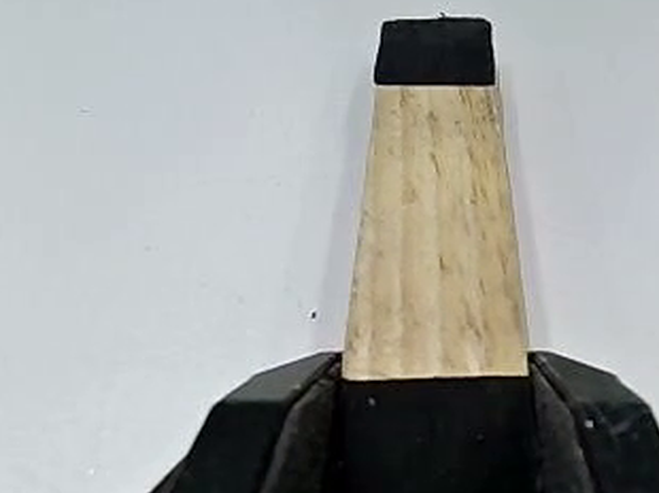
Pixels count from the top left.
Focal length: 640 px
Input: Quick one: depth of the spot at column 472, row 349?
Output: Maybe 3.6 inches.
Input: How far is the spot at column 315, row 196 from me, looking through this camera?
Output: 5.7 inches or so.
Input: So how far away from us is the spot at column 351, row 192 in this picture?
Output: About 5.6 inches.
